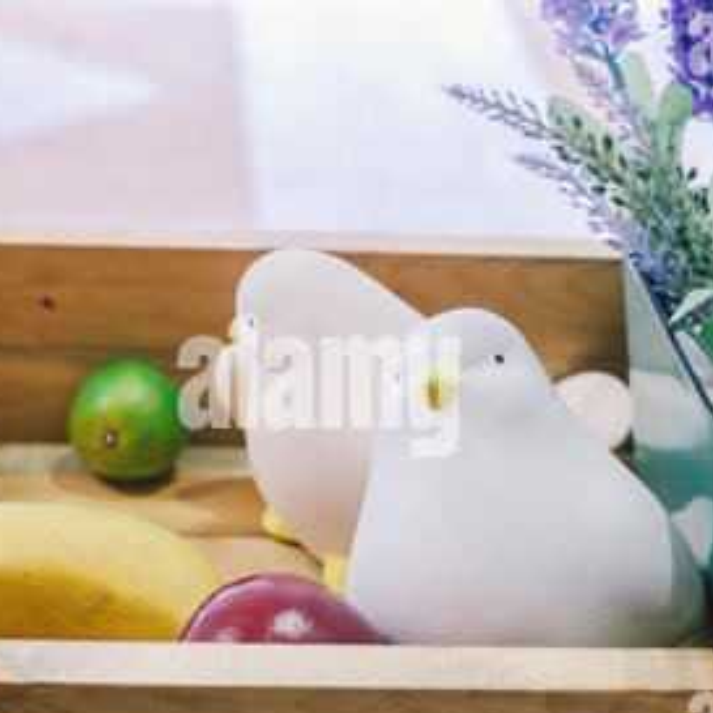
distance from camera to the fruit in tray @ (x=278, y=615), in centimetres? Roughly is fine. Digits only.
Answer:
62
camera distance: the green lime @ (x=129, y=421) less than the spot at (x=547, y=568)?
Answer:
No
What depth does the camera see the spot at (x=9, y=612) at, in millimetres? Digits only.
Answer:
697
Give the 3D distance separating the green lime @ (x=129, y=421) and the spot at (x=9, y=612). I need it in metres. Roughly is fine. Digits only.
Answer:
0.13
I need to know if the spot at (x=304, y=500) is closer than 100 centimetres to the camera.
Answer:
Yes
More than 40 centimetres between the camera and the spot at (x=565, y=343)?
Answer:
Yes
